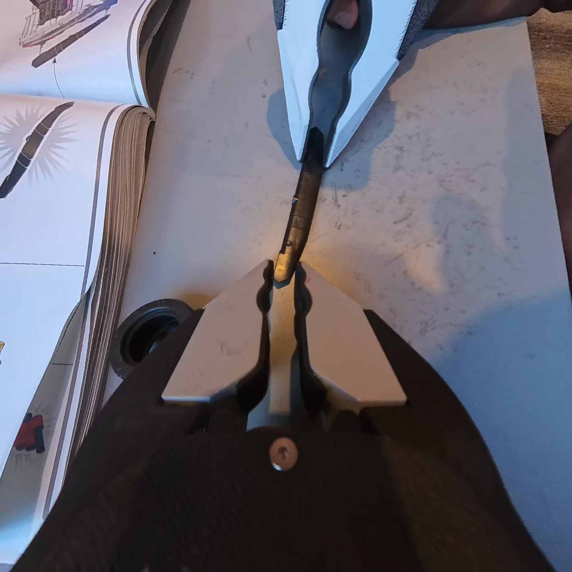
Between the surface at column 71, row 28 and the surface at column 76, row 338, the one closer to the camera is the surface at column 76, row 338.
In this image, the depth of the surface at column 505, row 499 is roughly 0.047 m.
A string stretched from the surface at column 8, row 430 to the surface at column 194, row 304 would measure 0.103 m.
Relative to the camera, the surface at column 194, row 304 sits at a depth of 0.149 m.
